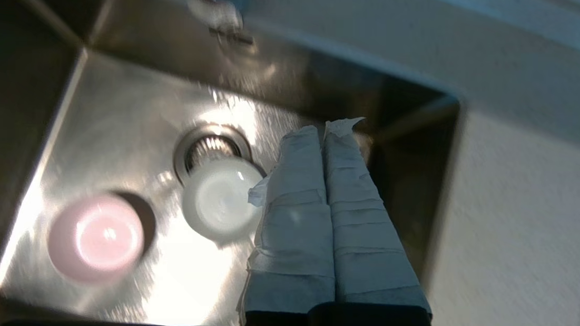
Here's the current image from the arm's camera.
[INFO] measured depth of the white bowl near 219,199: 0.511 m
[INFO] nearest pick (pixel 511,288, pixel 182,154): pixel 511,288
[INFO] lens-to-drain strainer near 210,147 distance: 0.520 m
